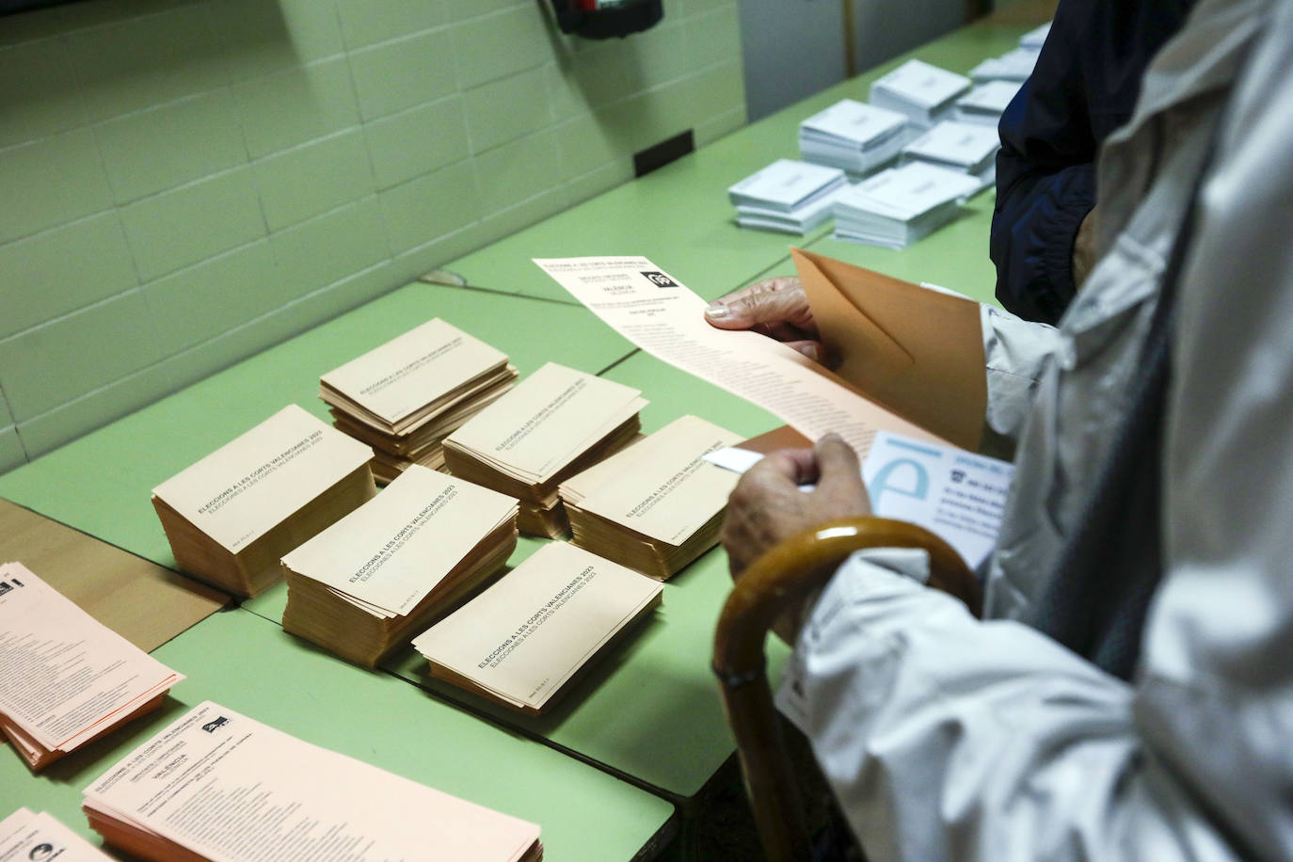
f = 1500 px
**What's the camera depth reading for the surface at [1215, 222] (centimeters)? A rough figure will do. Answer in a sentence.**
Seen from the camera, the surface at [1215, 222] lies at a depth of 53 centimetres.

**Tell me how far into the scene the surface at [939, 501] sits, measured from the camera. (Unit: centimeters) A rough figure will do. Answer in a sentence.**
The range from the camera to the surface at [939, 501] is 72 centimetres.

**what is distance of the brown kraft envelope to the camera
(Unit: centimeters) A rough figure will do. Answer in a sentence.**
In camera coordinates, the brown kraft envelope has a depth of 81 centimetres.

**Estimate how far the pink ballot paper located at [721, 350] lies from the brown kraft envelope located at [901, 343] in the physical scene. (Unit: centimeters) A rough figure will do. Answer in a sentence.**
The brown kraft envelope located at [901, 343] and the pink ballot paper located at [721, 350] sit about 10 centimetres from each other.

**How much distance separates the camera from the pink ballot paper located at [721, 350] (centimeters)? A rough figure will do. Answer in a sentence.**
Seen from the camera, the pink ballot paper located at [721, 350] lies at a depth of 84 centimetres.

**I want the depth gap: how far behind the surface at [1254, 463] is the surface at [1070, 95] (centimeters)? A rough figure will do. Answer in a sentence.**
Taking the surface at [1254, 463] as the reference, the surface at [1070, 95] is farther away by 48 centimetres.

